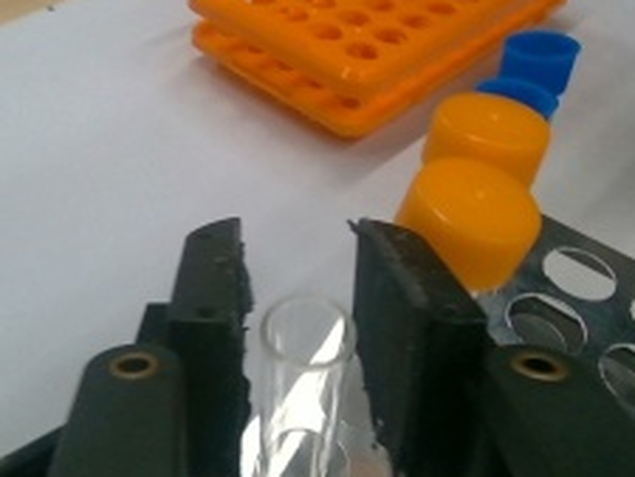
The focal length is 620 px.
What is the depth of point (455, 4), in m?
0.323
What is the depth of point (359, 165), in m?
0.307
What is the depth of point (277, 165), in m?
0.305
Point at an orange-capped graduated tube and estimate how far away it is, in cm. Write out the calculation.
Location: (467, 207)
Edge pixels: (425, 171), (518, 260)
Size in the image = sqrt((518 - 425)^2 + (260 - 171)^2) = 129 px
True size: about 1.7 cm
Distance = focal length * true size / size in the image = 620 * 1.7 / 129 = 8.2 cm
